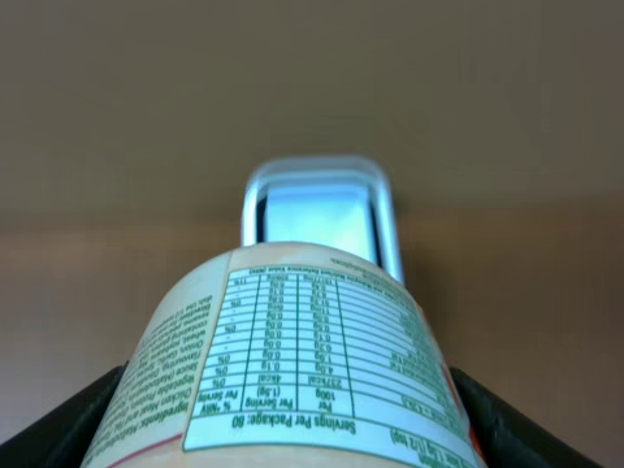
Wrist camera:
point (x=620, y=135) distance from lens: 32.3 cm.
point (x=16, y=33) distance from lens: 23.8 cm.
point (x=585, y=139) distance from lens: 32.3 cm.
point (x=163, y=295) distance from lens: 32.2 cm.
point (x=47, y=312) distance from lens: 31.0 cm.
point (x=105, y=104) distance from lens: 27.5 cm.
